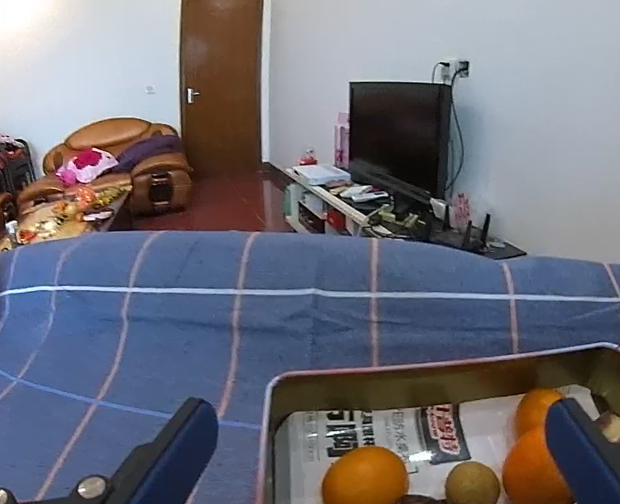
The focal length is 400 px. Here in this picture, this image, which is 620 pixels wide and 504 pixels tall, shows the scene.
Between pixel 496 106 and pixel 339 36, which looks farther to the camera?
pixel 339 36

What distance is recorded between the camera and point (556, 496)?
11.8cm

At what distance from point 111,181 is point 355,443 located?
310.8 cm

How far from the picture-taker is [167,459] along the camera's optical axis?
2.98 inches

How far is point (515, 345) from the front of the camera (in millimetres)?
219

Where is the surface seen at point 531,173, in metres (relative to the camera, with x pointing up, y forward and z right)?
(0.279, 1.156, 0.720)

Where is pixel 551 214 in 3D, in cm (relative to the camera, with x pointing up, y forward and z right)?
(13.7, 109.7, 76.0)

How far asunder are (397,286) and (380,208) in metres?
1.374

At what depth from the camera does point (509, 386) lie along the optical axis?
193 mm

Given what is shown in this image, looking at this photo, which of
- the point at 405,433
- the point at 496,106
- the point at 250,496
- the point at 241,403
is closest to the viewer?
the point at 250,496

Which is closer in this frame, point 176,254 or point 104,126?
point 176,254

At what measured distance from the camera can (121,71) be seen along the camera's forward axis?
11.396 ft

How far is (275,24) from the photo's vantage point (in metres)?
3.656

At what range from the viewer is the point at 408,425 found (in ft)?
0.628

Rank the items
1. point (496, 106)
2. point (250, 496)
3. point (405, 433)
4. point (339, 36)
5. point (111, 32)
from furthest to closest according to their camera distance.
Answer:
point (111, 32), point (339, 36), point (496, 106), point (405, 433), point (250, 496)

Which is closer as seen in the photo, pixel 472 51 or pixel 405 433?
pixel 405 433

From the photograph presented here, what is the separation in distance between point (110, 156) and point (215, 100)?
134.1 cm

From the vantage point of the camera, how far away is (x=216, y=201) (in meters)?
3.416

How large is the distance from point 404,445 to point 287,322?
10.4 centimetres

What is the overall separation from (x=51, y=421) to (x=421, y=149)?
150.9 centimetres

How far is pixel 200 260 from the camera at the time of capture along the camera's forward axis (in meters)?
0.280

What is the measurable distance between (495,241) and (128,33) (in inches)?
157.08

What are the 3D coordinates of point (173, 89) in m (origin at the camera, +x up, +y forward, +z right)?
(1.683, 3.744, -1.473)
